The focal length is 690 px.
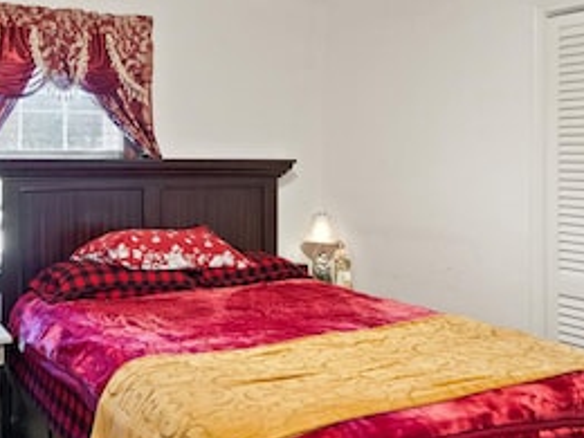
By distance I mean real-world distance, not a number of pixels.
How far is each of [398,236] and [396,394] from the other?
84.3 inches

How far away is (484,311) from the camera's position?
3703mm

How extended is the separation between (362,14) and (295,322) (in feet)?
7.28

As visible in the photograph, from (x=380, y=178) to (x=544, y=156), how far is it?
40.1 inches

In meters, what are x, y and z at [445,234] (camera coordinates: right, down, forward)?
(0.77, 0.07, 3.85)

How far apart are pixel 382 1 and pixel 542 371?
8.28 feet

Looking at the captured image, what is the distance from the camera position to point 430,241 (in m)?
3.93

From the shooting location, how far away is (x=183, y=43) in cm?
399

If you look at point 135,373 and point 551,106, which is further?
point 551,106

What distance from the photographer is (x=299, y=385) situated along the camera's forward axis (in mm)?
2068

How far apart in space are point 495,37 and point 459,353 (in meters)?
1.76

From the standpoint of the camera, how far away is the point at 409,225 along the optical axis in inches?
159

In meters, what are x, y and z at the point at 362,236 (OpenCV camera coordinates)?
(0.39, 0.10, 4.33)

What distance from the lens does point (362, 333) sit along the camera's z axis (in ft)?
8.82

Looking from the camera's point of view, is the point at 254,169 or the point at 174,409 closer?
the point at 174,409

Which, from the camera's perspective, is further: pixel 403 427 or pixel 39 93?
pixel 39 93

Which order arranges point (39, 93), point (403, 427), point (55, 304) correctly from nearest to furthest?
point (403, 427) < point (55, 304) < point (39, 93)

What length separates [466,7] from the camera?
3.67 metres

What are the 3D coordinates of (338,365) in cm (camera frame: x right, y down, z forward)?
(13, 45, 229)

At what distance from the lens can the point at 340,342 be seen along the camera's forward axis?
254 cm

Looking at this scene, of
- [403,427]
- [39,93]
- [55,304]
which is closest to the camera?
[403,427]

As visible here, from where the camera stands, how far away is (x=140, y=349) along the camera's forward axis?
7.63 ft

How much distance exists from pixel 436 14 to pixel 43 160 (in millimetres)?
2226
